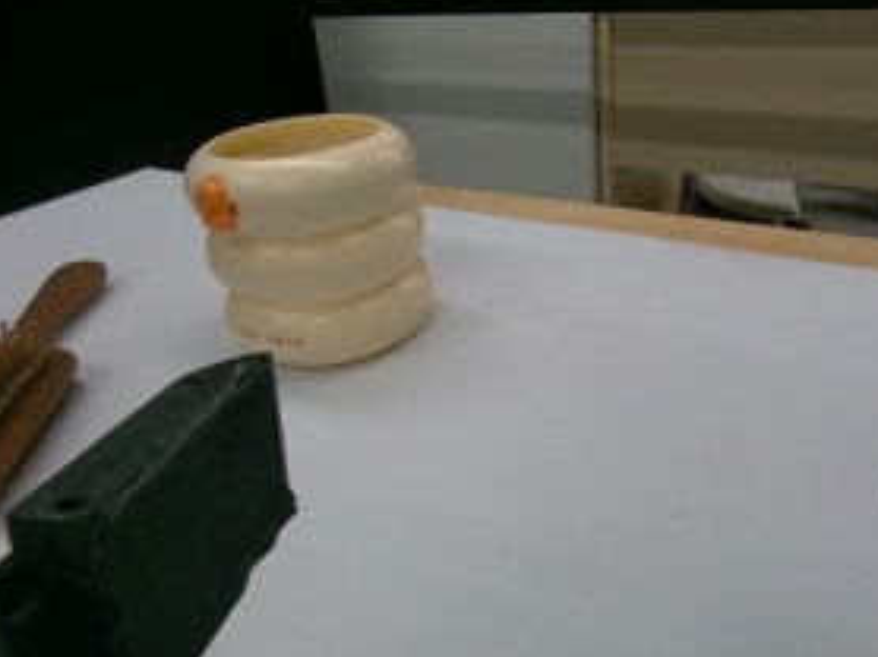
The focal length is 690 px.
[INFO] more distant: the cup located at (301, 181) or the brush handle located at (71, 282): the brush handle
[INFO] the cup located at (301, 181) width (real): 3.8 inches
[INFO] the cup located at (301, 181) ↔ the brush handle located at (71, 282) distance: 8.1 inches
